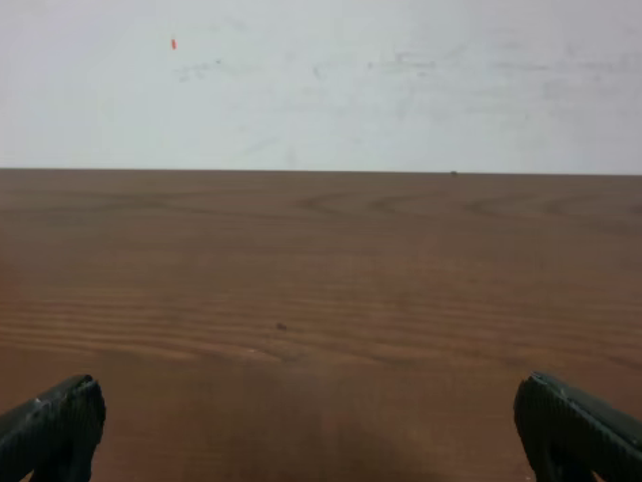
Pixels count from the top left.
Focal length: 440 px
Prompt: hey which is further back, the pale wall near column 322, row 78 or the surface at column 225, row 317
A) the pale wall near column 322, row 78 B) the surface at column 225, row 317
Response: A) the pale wall near column 322, row 78

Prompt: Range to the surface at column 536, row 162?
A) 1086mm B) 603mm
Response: B) 603mm

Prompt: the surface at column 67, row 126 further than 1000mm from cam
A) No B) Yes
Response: A) No

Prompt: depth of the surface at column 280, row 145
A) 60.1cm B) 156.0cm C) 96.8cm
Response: A) 60.1cm

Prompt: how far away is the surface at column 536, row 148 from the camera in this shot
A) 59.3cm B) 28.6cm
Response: A) 59.3cm

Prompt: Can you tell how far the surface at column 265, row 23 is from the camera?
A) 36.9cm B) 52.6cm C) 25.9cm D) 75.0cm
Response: B) 52.6cm

